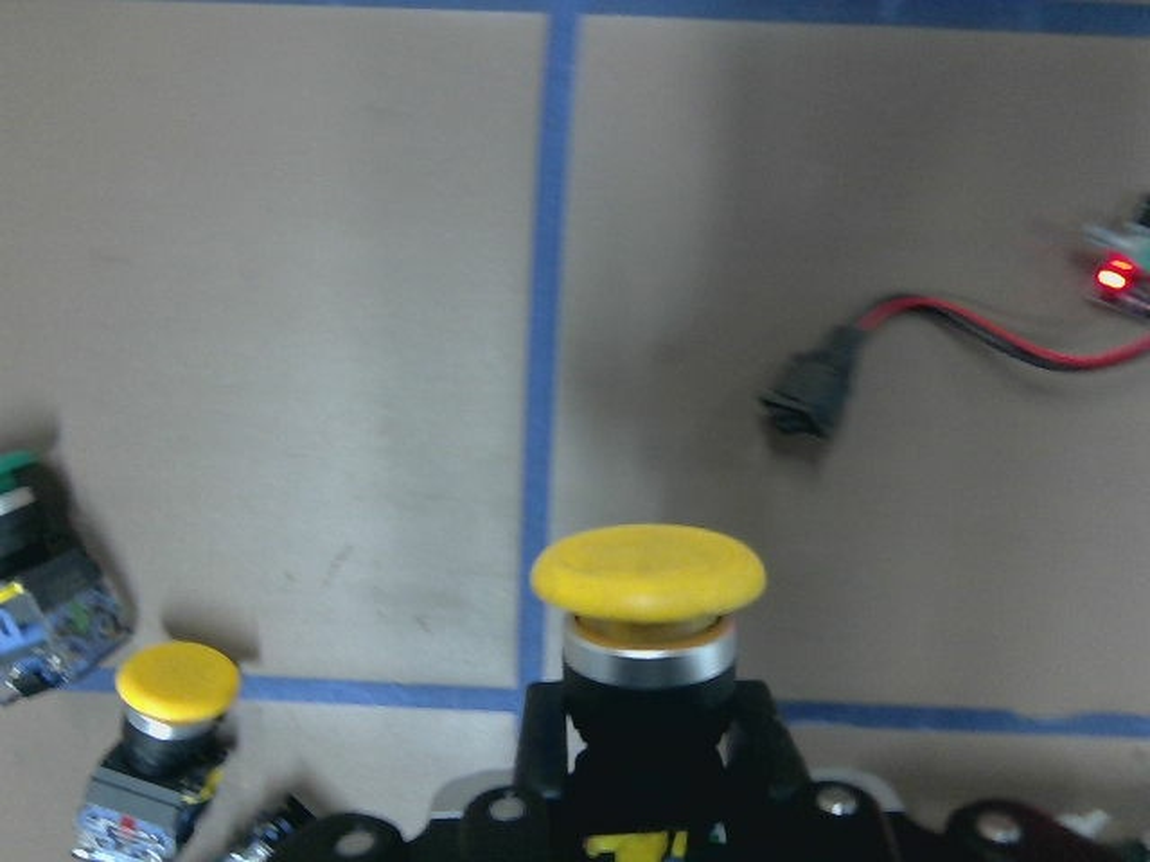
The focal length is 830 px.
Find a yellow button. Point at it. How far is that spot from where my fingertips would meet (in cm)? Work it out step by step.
Where the fingertips would meet: at (644, 733), depth ≈ 16.0 cm
Yellow button: at (636, 573), depth ≈ 13.8 cm
Ahead = object depth - fingertip depth = 13.8 - 16.0 = -2.2 cm
Right of the fingertips ≈ -0.3 cm
Down from the fingertips ≈ -3.4 cm
Distance = √(ahead² + right² + down²) = √((-2.2)² + (-0.3)² + (-3.4)²) = 4.1 cm
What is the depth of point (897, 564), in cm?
29.1
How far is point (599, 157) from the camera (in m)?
0.267
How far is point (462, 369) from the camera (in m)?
0.281
